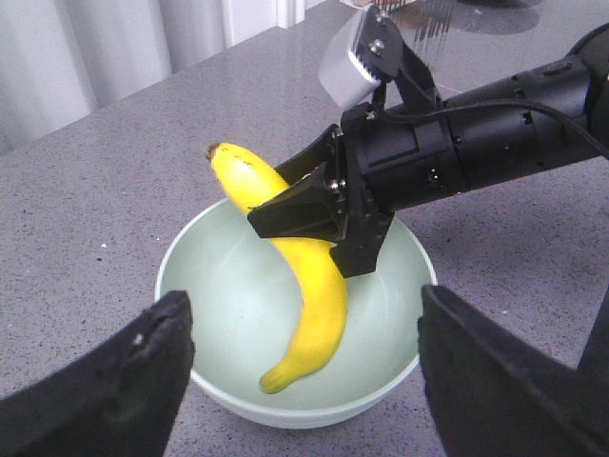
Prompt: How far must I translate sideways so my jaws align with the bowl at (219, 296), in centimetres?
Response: 6.5 centimetres to the left

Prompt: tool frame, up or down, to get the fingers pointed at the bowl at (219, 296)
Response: down

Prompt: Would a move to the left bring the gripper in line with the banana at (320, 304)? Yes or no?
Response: no

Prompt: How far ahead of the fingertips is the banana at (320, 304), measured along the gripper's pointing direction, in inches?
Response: about 6.9 inches

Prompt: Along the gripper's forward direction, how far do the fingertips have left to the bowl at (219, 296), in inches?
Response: about 9.1 inches

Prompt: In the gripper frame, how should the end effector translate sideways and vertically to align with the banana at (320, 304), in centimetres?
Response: 1.3 centimetres to the right and 9.7 centimetres down

